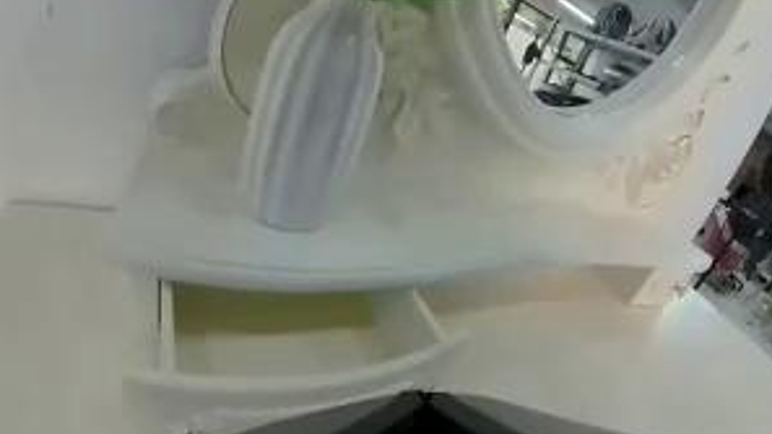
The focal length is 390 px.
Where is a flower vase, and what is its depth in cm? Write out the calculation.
Location: (318, 87)
Endpoints: (255, 91), (368, 124)
Span in pixels = √((368 - 255)² + (124 - 91)²) = 118 px
Physical span ≈ 5.6 cm
Distance from the camera = focal length × physical span / span in pixels = 390 × 5.6 / 118 = 18.5 cm
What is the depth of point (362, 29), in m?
0.17
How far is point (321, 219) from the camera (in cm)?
21.0
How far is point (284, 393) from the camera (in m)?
0.15
